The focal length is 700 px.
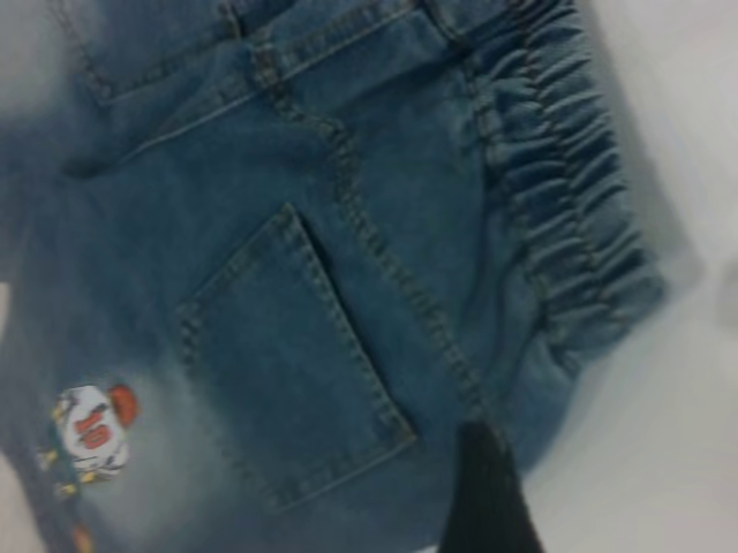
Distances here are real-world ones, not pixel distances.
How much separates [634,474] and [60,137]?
1.156 ft

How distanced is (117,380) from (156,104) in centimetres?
17.1

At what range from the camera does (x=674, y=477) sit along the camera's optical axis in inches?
9.02

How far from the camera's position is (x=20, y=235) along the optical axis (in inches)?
18.15

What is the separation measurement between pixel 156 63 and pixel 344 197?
0.131 meters

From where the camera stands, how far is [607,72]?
0.222 metres

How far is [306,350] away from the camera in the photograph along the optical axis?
12.79 inches

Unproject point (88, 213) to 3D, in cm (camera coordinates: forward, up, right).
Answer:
(40.9, 4.0, -15.9)

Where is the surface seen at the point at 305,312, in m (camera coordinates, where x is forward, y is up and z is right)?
(0.320, -0.014, -0.027)

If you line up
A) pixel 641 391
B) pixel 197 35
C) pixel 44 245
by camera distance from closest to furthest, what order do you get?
pixel 641 391
pixel 197 35
pixel 44 245

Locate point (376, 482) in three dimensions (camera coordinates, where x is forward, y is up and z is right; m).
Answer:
(0.309, -0.088, 0.005)

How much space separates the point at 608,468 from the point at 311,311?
0.460 ft

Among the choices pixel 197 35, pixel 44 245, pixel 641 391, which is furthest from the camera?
pixel 44 245

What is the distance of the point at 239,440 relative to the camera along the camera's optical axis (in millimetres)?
367

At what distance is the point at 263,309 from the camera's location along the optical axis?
338 millimetres

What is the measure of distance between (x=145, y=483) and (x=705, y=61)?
37.0 cm

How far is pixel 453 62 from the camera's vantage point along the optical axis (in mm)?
249

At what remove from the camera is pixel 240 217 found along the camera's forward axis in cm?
33.4

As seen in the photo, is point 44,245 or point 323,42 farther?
point 44,245

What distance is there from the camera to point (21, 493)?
1.771ft

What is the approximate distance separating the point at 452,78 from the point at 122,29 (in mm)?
197

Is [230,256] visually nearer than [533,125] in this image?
No

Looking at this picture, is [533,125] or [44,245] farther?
[44,245]
